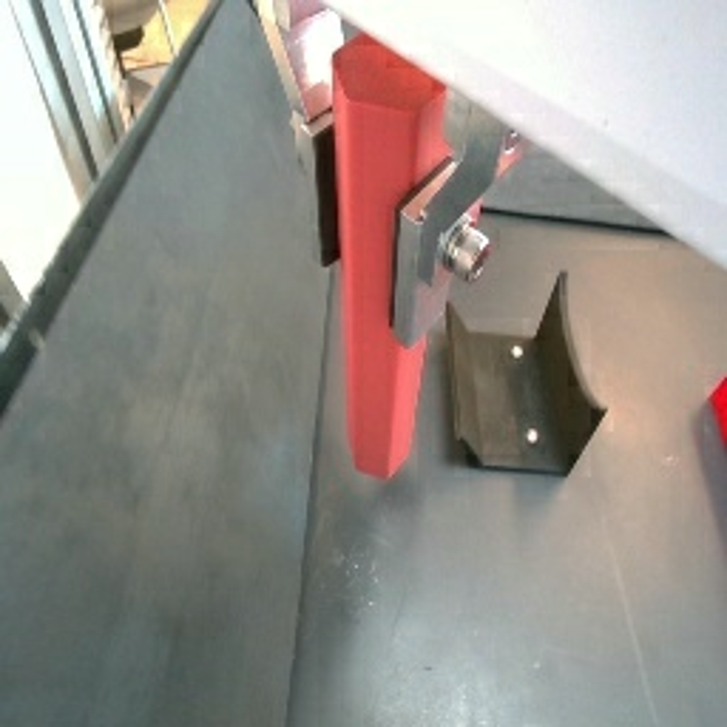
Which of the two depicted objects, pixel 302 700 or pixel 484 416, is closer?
pixel 302 700

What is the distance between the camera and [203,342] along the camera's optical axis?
0.328 m

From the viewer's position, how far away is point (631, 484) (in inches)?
15.35

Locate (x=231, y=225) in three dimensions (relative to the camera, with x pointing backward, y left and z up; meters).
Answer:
(-0.396, 0.111, 0.092)

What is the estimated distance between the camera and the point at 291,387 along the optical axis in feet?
1.258

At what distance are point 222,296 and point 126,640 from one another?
7.79 inches

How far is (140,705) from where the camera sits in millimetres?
225

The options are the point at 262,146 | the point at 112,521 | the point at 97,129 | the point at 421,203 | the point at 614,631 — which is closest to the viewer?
the point at 421,203

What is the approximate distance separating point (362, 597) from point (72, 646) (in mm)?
188

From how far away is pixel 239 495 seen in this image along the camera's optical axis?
30.9cm

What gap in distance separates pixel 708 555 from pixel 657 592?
5.8 cm

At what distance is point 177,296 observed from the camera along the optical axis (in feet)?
1.066

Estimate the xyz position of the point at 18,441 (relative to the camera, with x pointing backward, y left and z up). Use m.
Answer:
(-0.221, 0.169, -0.030)

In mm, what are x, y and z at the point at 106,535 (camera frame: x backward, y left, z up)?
(-238, 135, -70)

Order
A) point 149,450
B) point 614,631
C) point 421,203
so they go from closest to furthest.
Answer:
1. point 421,203
2. point 149,450
3. point 614,631

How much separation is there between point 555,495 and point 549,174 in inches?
13.32

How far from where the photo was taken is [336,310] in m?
0.477

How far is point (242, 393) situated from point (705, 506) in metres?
0.401

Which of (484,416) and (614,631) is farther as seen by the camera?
(484,416)

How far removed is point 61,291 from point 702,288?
0.647 m

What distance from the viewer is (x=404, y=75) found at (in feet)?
0.360

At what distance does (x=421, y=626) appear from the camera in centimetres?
32.4

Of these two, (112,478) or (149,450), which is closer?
(112,478)
